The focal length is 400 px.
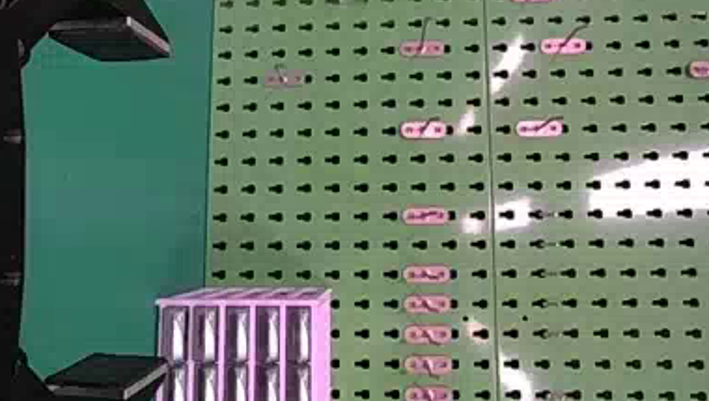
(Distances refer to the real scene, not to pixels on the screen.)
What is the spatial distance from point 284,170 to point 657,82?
66.5cm

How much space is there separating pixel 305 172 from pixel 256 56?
0.24m

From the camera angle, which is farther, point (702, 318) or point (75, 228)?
point (702, 318)

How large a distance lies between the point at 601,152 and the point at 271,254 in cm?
59.3

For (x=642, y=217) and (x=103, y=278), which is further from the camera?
(x=642, y=217)

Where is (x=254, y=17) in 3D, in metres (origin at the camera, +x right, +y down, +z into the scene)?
(-0.182, -0.335, 0.743)

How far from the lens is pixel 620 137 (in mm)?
679

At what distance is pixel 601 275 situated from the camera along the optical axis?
2.212 ft

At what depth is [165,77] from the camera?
0.58m

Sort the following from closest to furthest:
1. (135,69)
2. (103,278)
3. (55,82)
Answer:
(55,82) < (103,278) < (135,69)

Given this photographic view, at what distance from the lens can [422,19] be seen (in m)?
0.73

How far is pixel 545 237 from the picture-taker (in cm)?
67.1

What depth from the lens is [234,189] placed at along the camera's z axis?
712 mm

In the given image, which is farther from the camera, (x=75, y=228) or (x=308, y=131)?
(x=308, y=131)

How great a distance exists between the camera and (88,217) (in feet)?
1.41

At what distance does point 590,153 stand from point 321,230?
0.48m

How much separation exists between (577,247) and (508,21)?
1.352 feet

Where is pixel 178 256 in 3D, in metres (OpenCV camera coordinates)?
(-0.266, 0.085, 0.611)

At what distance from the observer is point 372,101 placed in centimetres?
71.2

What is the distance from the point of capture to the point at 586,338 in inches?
25.65

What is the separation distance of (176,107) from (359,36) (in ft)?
1.11

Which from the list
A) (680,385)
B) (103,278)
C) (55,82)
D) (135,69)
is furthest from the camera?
(680,385)

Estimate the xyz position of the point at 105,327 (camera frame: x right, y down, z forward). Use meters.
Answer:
(-0.279, 0.142, 0.450)
